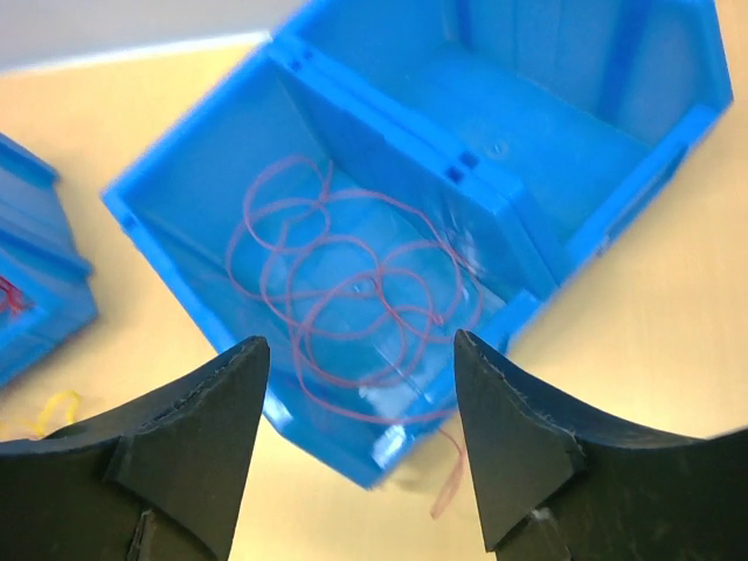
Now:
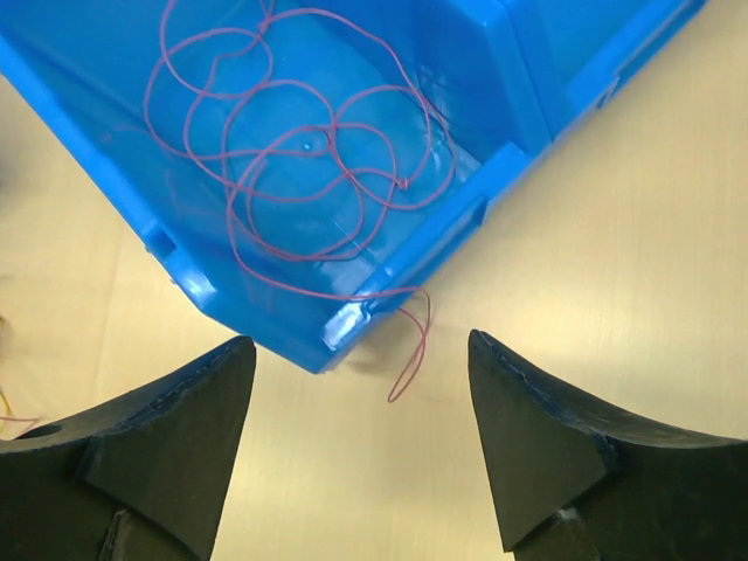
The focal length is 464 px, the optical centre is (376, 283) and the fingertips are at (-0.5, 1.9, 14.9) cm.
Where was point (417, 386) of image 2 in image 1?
[457, 504]
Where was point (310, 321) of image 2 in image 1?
[361, 440]
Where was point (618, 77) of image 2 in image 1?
[608, 235]
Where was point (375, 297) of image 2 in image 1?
[418, 420]
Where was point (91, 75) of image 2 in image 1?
[192, 239]
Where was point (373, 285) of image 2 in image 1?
[415, 410]
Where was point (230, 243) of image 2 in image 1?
[296, 373]
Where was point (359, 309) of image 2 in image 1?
[403, 430]
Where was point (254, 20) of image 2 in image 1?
[315, 191]
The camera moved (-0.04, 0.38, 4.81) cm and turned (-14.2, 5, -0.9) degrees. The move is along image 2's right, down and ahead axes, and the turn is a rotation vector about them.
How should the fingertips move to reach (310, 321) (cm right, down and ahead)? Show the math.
Same point in image 1: (361, 440)
Lens distortion: small, but the point shifts too little to triangulate reliably
Estimated depth ~ 22.0 cm
Right of the camera = (x - centre x) * depth / focal length = (310 - 376) * 22.0 / 464 = -3.1 cm
Down from the camera = (y - centre y) * depth / focal length = (321 - 283) * 22.0 / 464 = 1.8 cm
From the fingertips = (right, down, depth) - fingertips = (-3.1, 1.8, 22.0) - (-0.5, 1.9, 14.9) = (-2.6, -0.1, 7.1) cm
Between the fingers? no
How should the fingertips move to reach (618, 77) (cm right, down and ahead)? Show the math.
Same point in image 1: (608, 235)
Lens distortion: small
Without the rotation = (608, 235) rotated by (14.2, -5, 0.9) degrees = (572, 121)
Parallax in x = 572 - 618 = -46 px
Pixels from centre = 572 - 376 = 196 px
Depth = (focal length * move right - pixels from centre * move ahead) / parallax = (464 * (-0.04) - 196 * 4.81) / (-46) = (-18.56 - 942.76) / (-46) = -961.32 / (-46) = 20.9 cm
Right of the camera ~ 11.1 cm
Down from the camera ~ -9.4 cm
From the fingertips = (right, down, depth) - fingertips = (11.1, -9.4, 20.9) - (-0.5, 1.9, 14.9) = (11.6, -11.3, 6.0) cm
Between the fingers? no
